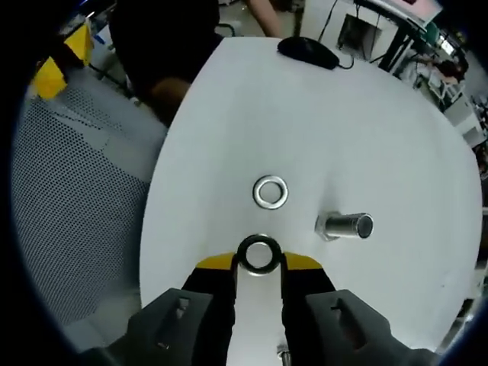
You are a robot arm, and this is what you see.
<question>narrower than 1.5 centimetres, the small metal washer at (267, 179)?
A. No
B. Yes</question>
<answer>A.</answer>
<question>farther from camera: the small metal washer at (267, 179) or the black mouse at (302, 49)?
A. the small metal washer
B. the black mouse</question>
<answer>B.</answer>
